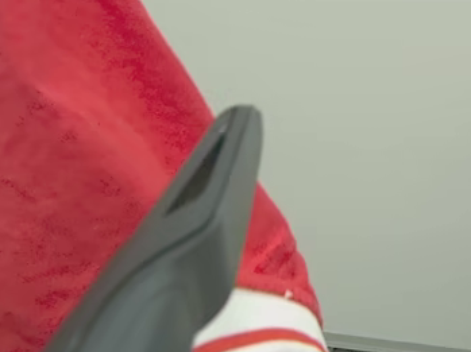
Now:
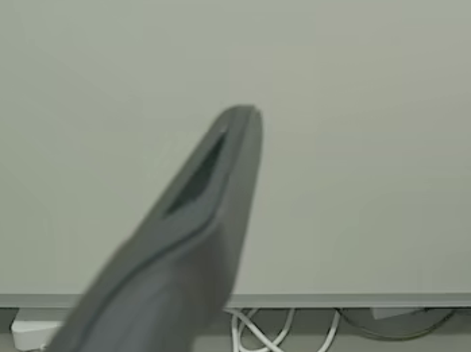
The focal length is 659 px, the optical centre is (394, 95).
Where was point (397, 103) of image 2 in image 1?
[462, 156]
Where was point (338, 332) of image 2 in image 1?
out of view
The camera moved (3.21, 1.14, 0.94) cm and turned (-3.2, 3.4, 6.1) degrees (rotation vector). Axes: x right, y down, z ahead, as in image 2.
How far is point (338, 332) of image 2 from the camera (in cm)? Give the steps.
In image 1: out of view, so can't triangulate
Depth by eye: about 86.9 cm
